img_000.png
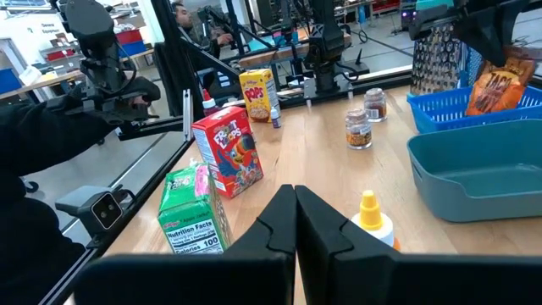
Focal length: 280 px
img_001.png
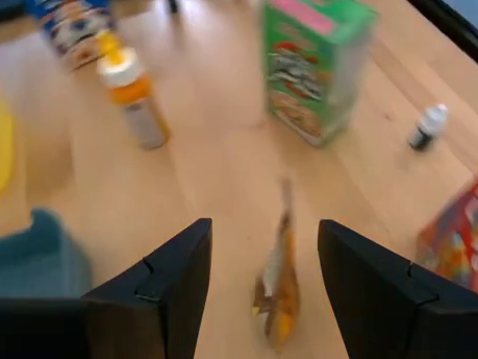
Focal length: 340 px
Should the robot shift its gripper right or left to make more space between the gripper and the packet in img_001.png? right
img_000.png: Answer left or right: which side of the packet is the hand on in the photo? left
